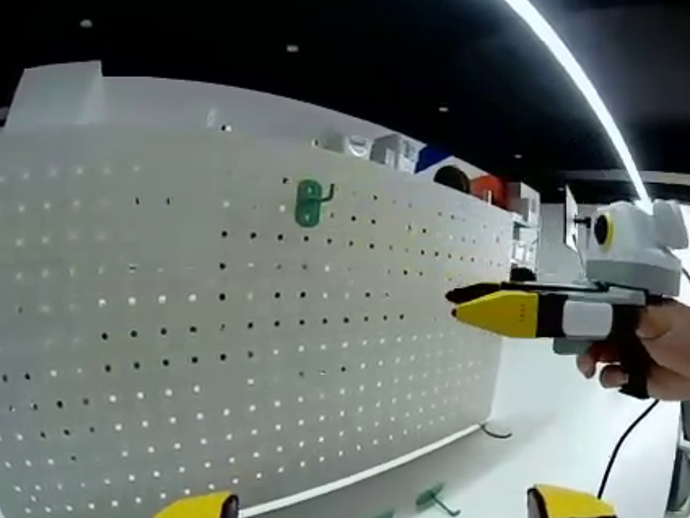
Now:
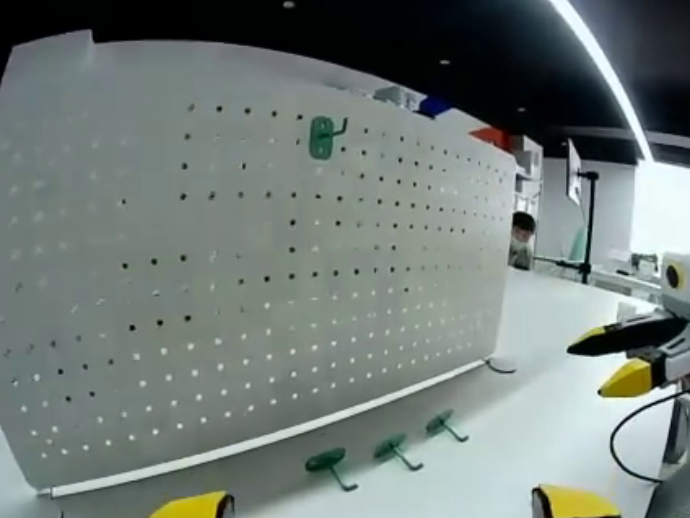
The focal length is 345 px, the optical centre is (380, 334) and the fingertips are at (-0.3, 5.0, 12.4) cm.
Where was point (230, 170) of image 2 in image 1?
[215, 236]
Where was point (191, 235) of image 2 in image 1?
[176, 305]
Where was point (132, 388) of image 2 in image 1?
[115, 457]
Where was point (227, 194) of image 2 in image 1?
[211, 262]
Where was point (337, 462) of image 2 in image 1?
out of view
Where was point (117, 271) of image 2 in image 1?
[103, 339]
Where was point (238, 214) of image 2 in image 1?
[222, 283]
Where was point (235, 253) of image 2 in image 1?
[219, 325]
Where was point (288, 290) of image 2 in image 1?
[274, 365]
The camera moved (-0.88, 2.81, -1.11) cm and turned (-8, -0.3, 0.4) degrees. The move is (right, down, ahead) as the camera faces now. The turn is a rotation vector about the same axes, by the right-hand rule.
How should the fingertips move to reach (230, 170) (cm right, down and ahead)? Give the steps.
Same point in image 1: (215, 236)
Lens distortion: too large to triangulate
Estimated depth ~ 24.8 cm
Right of the camera ~ -12.7 cm
Down from the camera ~ -13.9 cm
Offset = (right, down, depth) - fingertips = (-12.7, -13.9, 24.8) - (-0.3, 5.0, 12.4) = (-12.4, -18.9, 12.4) cm
Is that point where the fingertips would close? no
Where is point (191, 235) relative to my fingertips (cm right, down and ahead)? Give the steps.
Same point in image 1: (176, 305)
Lens distortion: too large to triangulate
Estimated depth ~ 24.6 cm
Right of the camera ~ -15.6 cm
Down from the camera ~ -8.2 cm
Offset = (right, down, depth) - fingertips = (-15.6, -8.2, 24.6) - (-0.3, 5.0, 12.4) = (-15.3, -13.2, 12.2) cm
Is that point where the fingertips would close? no
